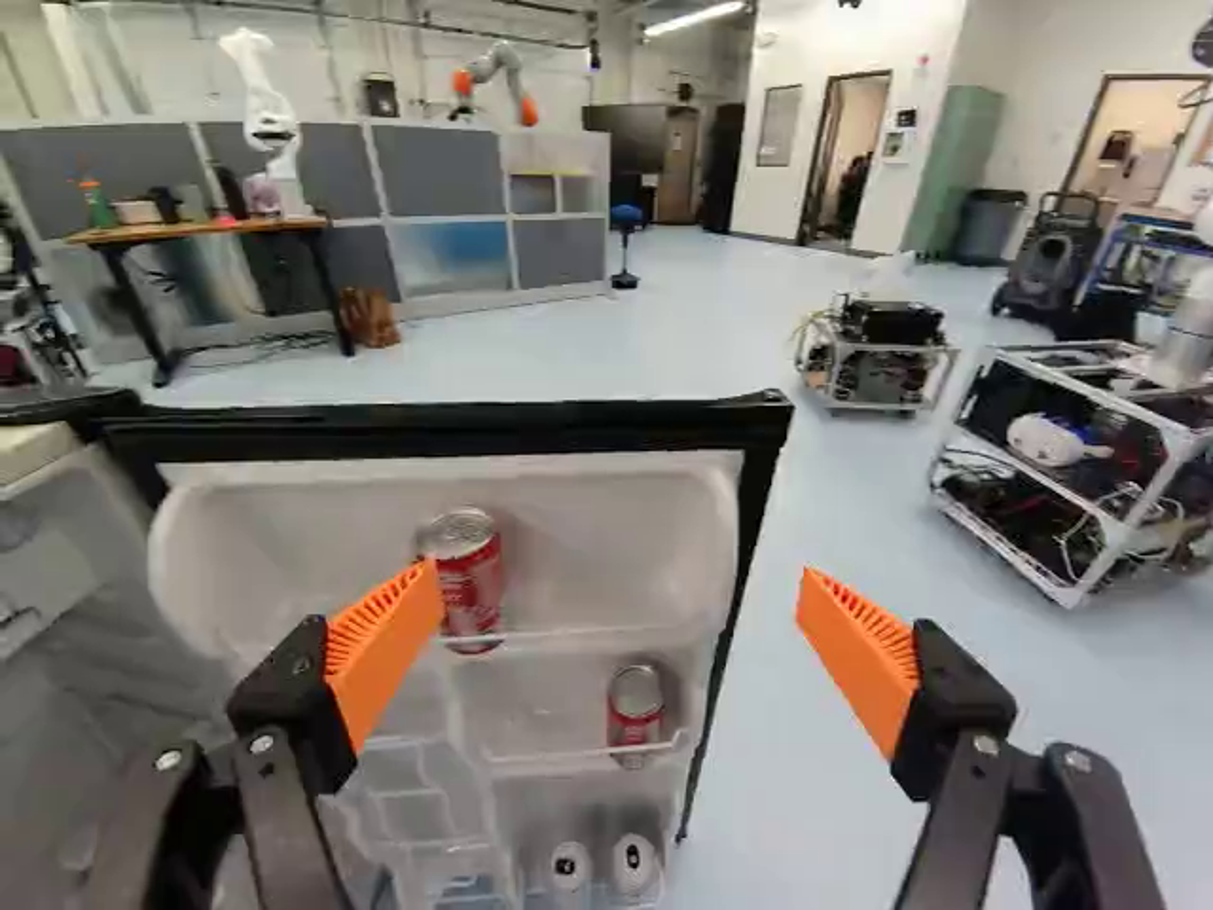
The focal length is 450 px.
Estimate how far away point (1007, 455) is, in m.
1.235
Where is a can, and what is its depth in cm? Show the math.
Location: (461, 539)
Opposite edges: (450, 512), (485, 634)
Size in the image = sqrt((485 - 450)**2 + (634 - 512)**2) = 127 px
Real size ~ 9.4 cm
Distance from the camera = focal length * real size / size in the image = 450 * 9.4 / 127 = 33.3 cm
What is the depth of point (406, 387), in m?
2.346
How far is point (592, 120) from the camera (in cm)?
760.2
